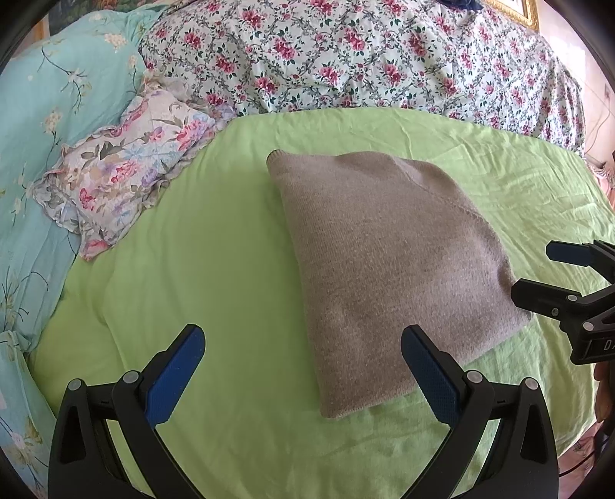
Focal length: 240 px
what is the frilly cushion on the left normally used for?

it's normally used for resting your head on or for decorating a bed.

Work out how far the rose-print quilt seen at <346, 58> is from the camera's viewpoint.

36.2 cm

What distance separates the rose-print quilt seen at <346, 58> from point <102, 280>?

61.9 cm

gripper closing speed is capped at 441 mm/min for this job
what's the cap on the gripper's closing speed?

441 mm/min

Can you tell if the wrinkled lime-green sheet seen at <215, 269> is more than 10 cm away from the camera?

yep

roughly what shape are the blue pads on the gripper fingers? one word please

triangular

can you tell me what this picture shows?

a greyish-brown cloth lies on a green sheet, with floral bedding around it and black gripper parts at the edges of the view.

